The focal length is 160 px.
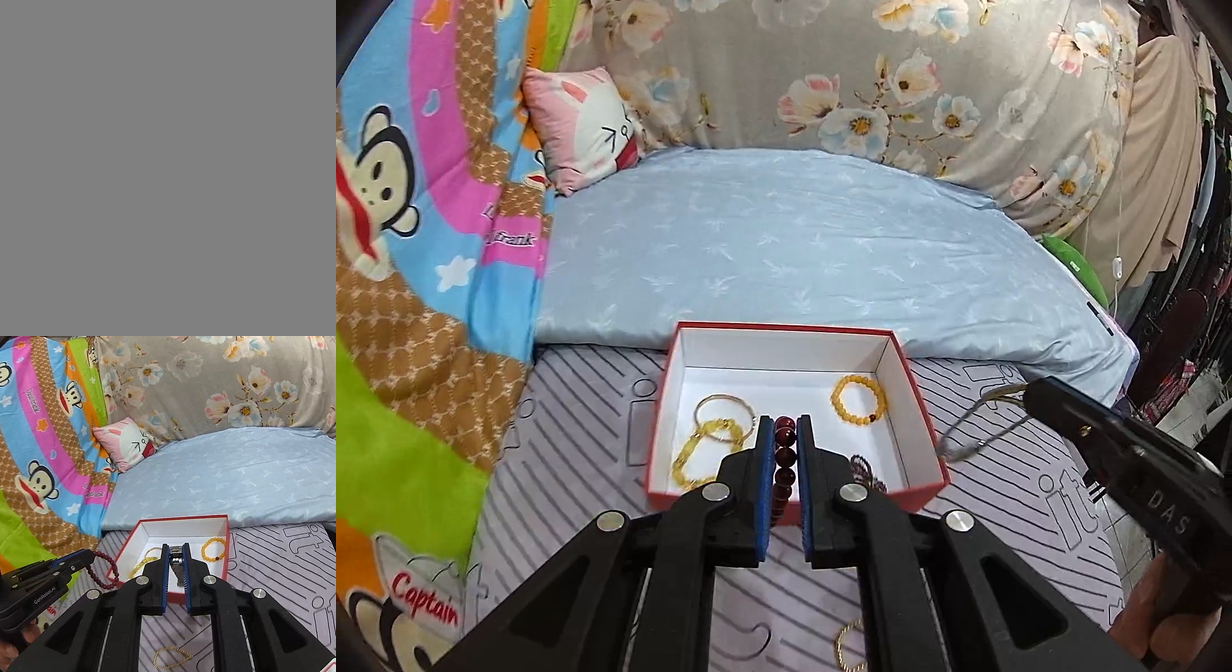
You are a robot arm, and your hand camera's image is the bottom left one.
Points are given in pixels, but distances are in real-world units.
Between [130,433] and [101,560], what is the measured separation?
811mm

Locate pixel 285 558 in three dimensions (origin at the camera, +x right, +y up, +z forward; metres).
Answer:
(0.236, -0.107, 0.244)

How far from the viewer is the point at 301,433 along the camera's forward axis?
0.66m

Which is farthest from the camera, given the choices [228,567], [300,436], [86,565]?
[300,436]

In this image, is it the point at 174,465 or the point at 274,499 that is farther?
the point at 174,465

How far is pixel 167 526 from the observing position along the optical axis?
0.40 m

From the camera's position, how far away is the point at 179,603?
0.827 feet

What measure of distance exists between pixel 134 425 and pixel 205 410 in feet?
1.64

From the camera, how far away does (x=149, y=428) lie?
107.4 cm

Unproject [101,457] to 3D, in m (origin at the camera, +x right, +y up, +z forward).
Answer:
(-0.396, 0.279, 0.867)

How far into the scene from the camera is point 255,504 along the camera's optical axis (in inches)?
14.13

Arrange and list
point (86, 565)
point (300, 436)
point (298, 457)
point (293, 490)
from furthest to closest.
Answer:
1. point (300, 436)
2. point (298, 457)
3. point (293, 490)
4. point (86, 565)

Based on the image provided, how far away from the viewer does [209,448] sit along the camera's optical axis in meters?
0.82

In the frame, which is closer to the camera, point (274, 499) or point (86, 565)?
point (86, 565)

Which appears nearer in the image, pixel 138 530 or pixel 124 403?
pixel 138 530

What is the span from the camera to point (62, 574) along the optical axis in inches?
4.38

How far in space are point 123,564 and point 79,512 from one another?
1.075 ft

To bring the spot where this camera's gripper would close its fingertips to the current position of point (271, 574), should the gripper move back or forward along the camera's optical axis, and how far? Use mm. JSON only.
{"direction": "forward", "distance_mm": 105}

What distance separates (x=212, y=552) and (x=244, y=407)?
92.1 cm

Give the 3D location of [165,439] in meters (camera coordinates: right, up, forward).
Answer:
(-0.020, 0.475, 1.105)

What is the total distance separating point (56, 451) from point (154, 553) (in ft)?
1.98

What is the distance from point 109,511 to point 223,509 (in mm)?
412

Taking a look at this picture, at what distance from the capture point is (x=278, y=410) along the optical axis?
2.292ft

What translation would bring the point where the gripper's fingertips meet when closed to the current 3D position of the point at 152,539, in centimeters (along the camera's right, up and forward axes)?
(-4.9, -5.6, 30.6)

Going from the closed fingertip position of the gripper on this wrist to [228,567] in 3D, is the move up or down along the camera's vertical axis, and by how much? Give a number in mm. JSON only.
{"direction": "down", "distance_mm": 86}

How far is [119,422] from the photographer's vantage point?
37.64 inches

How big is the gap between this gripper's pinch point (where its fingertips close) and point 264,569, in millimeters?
229
